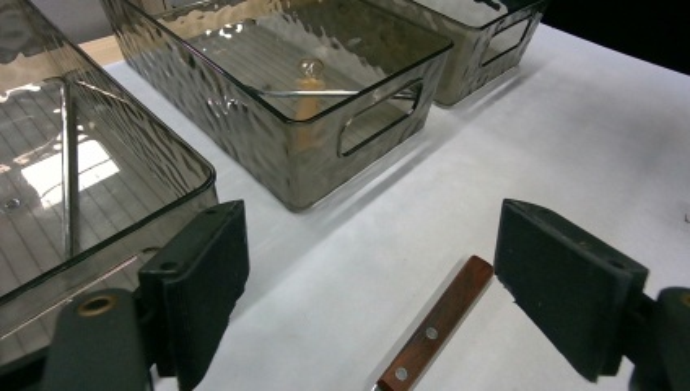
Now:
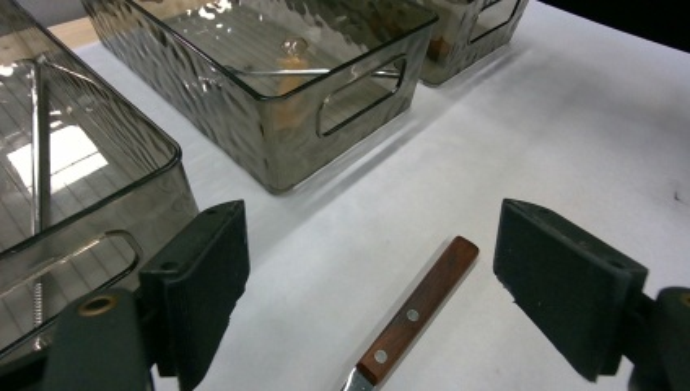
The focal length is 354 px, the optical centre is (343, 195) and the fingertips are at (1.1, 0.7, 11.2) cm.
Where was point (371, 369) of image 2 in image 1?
[392, 386]
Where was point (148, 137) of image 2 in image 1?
[181, 158]
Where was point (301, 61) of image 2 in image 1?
[318, 81]
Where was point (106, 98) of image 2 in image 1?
[140, 119]
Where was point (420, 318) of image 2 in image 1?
[439, 336]
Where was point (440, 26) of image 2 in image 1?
[454, 51]
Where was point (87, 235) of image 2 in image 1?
[125, 253]
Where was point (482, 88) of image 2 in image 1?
[493, 110]
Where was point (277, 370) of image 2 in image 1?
[299, 385]
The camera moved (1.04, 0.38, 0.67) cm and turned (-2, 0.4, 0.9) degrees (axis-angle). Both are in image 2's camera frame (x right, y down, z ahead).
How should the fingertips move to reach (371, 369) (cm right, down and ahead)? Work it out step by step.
In image 1: (392, 386)
Lens distortion: small
Without the rotation = (392, 386) rotated by (2, -0.4, -0.9) degrees = (391, 369)
Shift in x = 391 - 371 = 20 px
Pixels from centre = 391 - 343 = 48 px
Depth = (focal length * move right - pixels from centre * move ahead) / shift = (354 * 1.04 - 48 * 0.67) / 20 = (368.16 - 32.16) / 20 = 336 / 20 = 16.8 cm
Right of the camera = (x - centre x) * depth / focal length = (371 - 343) * 16.8 / 354 = 1.3 cm
Down from the camera = (y - centre y) * depth / focal length = (369 - 195) * 16.8 / 354 = 8.3 cm
From the fingertips = (right, down, depth) - fingertips = (1.3, 8.3, 16.8) - (1.1, 0.7, 11.2) = (0.2, 7.6, 5.6) cm
Between the fingers? no
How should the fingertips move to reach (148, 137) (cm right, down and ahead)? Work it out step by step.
In image 1: (181, 158)
Lens distortion: small
Without the rotation = (181, 158) rotated by (2, -0.4, -0.9) degrees = (177, 148)
Shift in x = 177 - 148 = 29 px
Pixels from centre = 177 - 343 = -166 px
Depth = (focal length * move right - pixels from centre * move ahead) / shift = (354 * 1.04 - (-166) * 0.67) / 29 = (368.16 - (-111.22)) / 29 = 479.38 / 29 = 16.5 cm
Right of the camera = (x - centre x) * depth / focal length = (148 - 343) * 16.5 / 354 = -9.1 cm
Down from the camera = (y - centre y) * depth / focal length = (137 - 195) * 16.5 / 354 = -2.7 cm
From the fingertips = (right, down, depth) - fingertips = (-9.1, -2.7, 16.5) - (1.1, 0.7, 11.2) = (-10.2, -3.4, 5.3) cm
Between the fingers? no
